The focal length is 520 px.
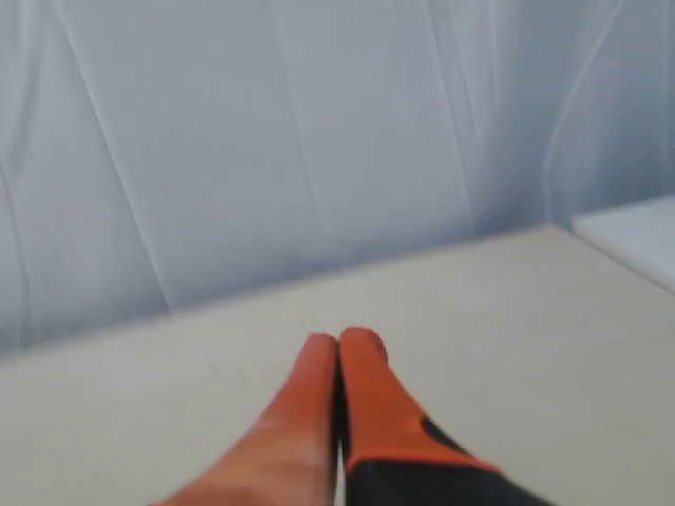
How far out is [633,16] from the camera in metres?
0.620

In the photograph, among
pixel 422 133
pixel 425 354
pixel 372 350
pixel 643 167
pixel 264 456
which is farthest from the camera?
pixel 643 167

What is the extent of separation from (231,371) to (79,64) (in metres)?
0.339

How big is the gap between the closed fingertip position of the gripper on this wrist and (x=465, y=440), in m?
0.297

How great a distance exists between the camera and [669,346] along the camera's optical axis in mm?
435

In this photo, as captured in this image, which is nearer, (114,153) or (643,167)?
(114,153)

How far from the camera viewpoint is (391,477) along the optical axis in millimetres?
65

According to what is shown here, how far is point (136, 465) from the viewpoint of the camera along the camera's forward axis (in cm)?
40.7

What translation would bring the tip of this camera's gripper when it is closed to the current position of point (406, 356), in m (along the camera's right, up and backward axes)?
(0.063, -0.081, -0.354)

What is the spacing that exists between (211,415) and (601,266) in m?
0.429

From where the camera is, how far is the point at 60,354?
0.575 meters

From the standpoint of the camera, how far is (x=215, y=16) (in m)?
0.530

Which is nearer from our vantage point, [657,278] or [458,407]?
[458,407]

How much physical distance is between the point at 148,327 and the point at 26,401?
0.445 ft

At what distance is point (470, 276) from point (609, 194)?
26.4 centimetres

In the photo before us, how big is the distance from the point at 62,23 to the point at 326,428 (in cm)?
55.2

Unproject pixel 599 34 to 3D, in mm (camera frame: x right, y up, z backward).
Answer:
(311, 232, -620)

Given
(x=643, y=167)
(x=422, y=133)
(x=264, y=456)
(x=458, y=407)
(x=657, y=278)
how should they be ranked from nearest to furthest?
(x=264, y=456)
(x=458, y=407)
(x=657, y=278)
(x=422, y=133)
(x=643, y=167)

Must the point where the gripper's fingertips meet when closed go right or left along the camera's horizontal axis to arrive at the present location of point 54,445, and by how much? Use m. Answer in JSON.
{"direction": "left", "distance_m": 0.239}

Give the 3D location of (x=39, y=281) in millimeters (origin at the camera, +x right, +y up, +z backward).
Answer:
(-335, -58, -593)

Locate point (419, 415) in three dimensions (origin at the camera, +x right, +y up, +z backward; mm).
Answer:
(13, -29, -81)

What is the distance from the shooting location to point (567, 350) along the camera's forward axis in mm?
449

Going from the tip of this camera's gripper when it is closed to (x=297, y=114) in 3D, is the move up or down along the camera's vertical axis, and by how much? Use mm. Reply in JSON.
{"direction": "up", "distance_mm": 164}

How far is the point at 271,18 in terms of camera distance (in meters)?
0.540

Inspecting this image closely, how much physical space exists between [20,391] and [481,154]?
1.868 ft

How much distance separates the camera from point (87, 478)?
40.2 cm

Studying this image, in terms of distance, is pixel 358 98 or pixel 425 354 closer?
pixel 425 354
